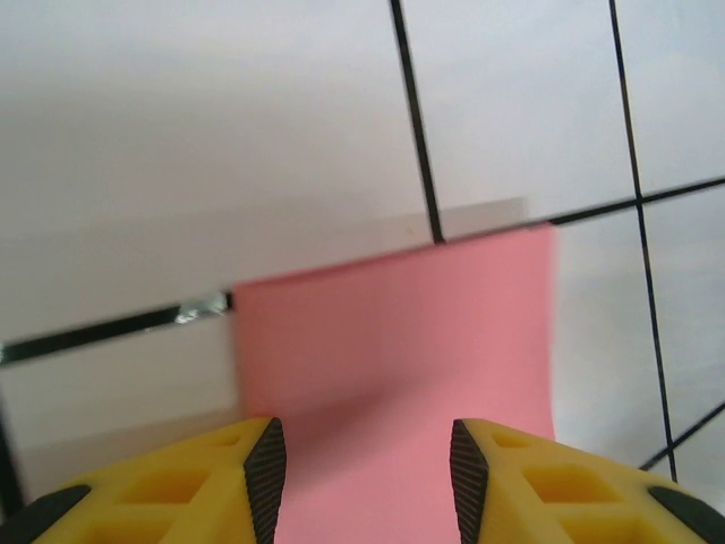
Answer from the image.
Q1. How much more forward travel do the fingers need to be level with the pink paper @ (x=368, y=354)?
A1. About 0.02 metres along the axis.

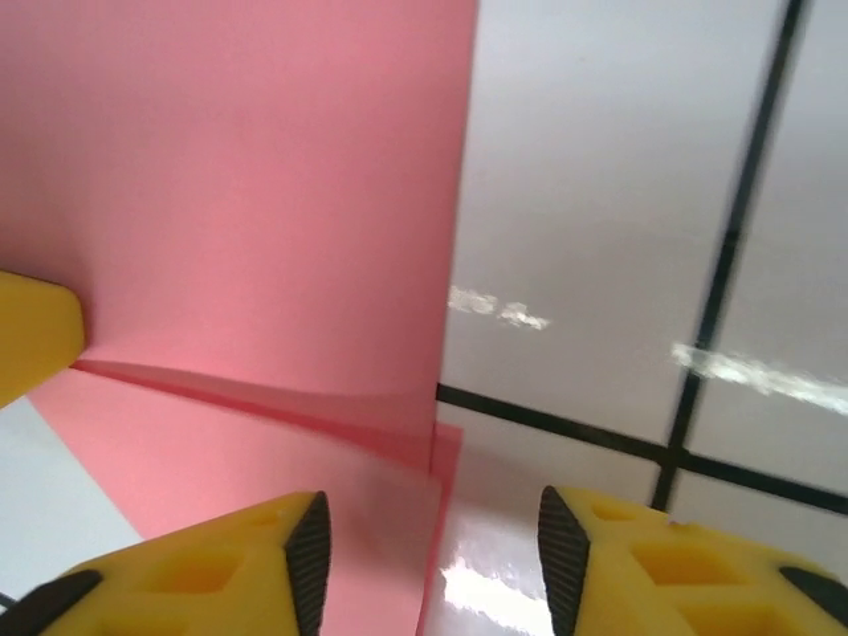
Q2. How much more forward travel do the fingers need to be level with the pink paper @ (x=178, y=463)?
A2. About 0.04 metres along the axis.

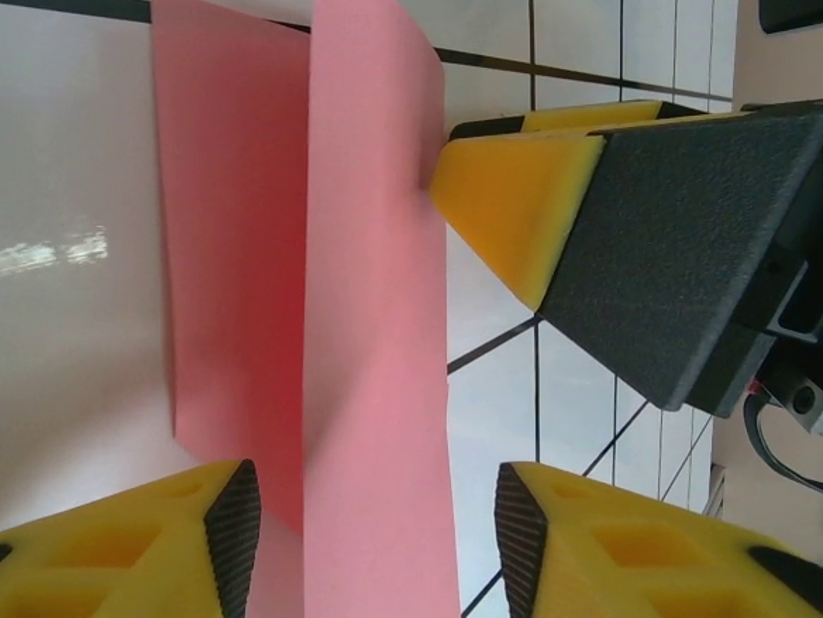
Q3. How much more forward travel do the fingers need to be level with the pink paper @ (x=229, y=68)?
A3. About 0.05 metres along the axis.

